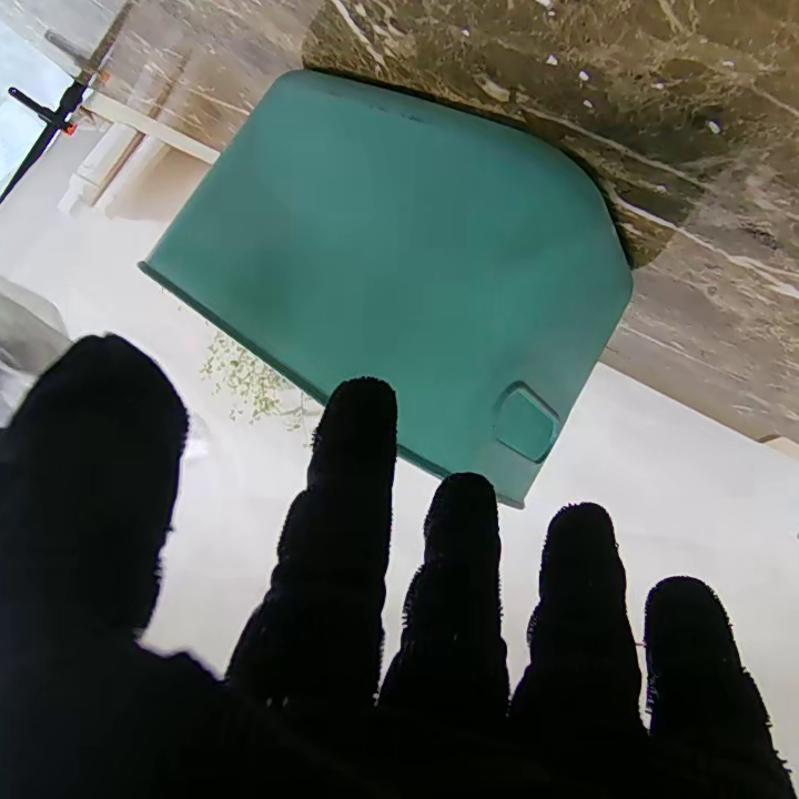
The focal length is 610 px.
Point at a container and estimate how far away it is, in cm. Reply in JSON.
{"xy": [400, 267], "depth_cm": 25.6}
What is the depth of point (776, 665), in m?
0.507
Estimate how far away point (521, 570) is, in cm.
60.8
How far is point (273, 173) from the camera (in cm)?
30.8
